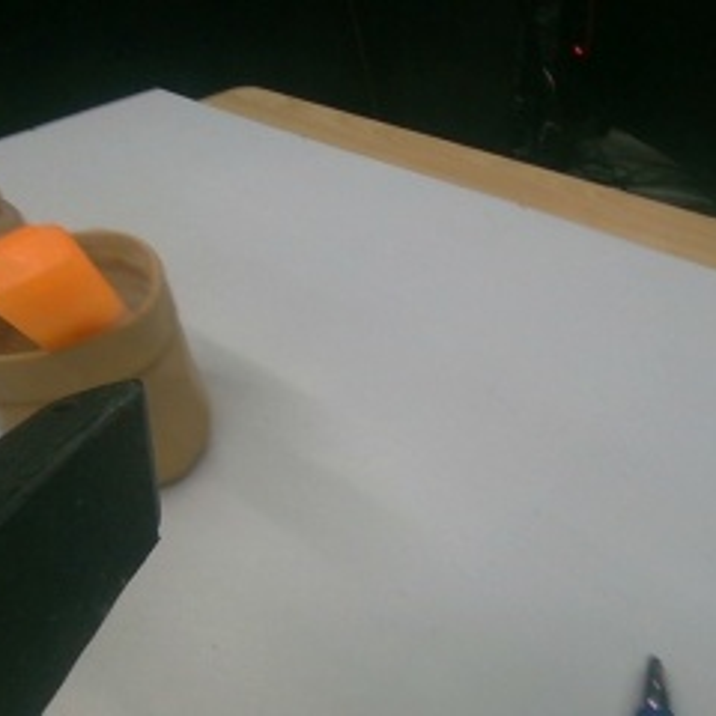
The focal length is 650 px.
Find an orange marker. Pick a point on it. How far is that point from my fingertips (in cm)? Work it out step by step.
Where the fingertips would meet: pixel (451, 395), depth ≈ 11.2 cm
Orange marker: pixel (34, 275), depth ≈ 16.3 cm
Ahead = object depth - fingertip depth = 16.3 - 11.2 = 5.1 cm
Right of the fingertips ≈ -10.1 cm
Down from the fingertips ≈ -2.7 cm
Distance = √(ahead² + right² + down²) = √(5.1² + (-10.1)² + (-2.7)²) = 11.6 cm
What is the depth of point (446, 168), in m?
0.511
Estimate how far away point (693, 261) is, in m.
0.395
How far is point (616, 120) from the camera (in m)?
2.005
